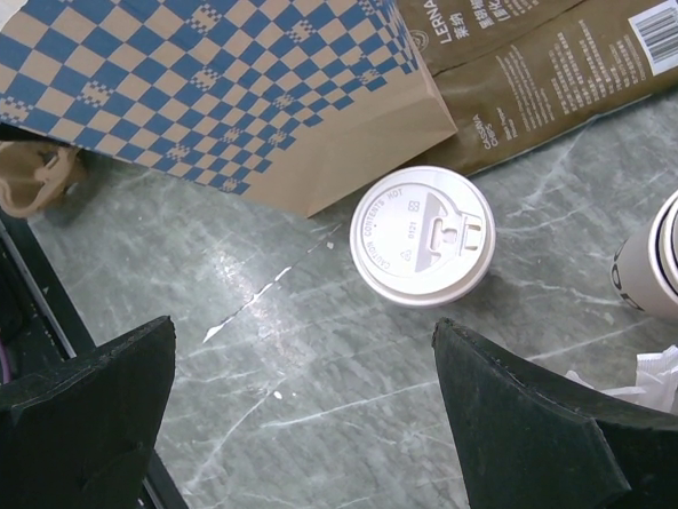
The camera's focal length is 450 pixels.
Tell me whether the jaws would still fall short of the white lid at pixel (422, 229) once pushed 1.8 in along their axis.
(1) No (2) Yes
2
The bag at pixel (280, 103) sideways from the fingers: how far?
left: 0.7 in
Check: the white lid at pixel (422, 229) lies to the left of the end effector?
(1) Yes (2) No
2
Determine if the end effector, advanced 3 in along its pointing direction, would still be short of the bag at pixel (280, 103).
(1) Yes (2) No
1
